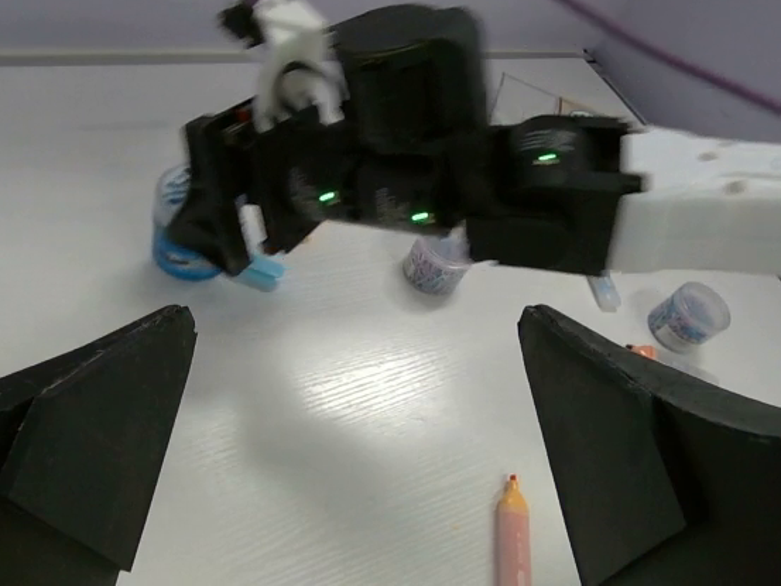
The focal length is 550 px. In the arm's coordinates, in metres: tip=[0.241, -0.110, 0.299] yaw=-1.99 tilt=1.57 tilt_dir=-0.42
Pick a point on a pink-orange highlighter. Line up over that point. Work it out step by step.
Pink-orange highlighter: pixel (519, 558)
Spot straight below the gripper: (251, 542)
Offset right in the image ≈ 0.193 m
Offset up in the image ≈ -0.003 m
Image right, in the arm's axes = (cos(yaw), sin(yaw)) = (cos(-1.99), sin(-1.99)) = (-0.407, -0.913)
Image up, in the arm's axes = (-sin(yaw), cos(yaw)) = (0.913, -0.407)
Move = offset right * image right + offset up * image up = 0.193 * (-0.407, -0.913) + (-0.003) * (0.913, -0.407) = (-0.081, -0.175) m
Goal = tip + move = (0.241, -0.110) + (-0.081, -0.175) = (0.160, -0.285) m
Distance to move = sqrt((-0.081)^2 + (-0.175)^2) = 0.193 m
Lined up to begin with (within 0.02 m)? 0.193 >= 0.02, so no
